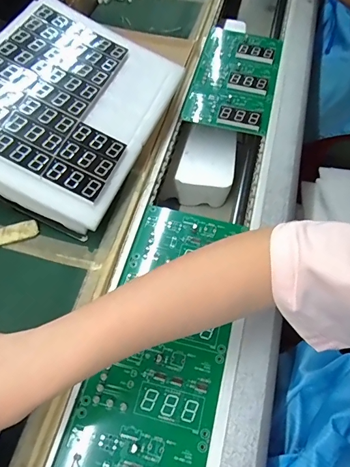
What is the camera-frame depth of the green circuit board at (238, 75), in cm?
59.1
